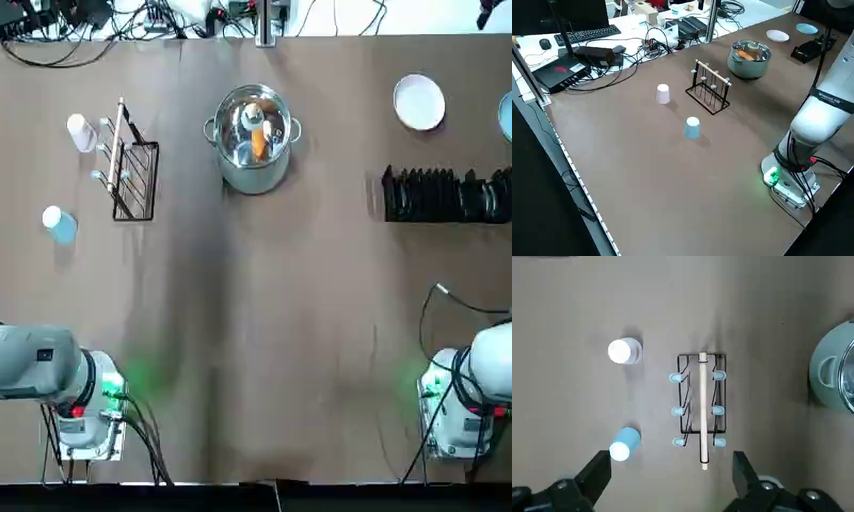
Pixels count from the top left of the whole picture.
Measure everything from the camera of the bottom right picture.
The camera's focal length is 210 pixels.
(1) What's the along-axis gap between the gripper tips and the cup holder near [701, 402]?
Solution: About 26.0 cm.
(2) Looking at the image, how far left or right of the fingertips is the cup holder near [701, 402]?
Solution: Right by 3.9 cm.
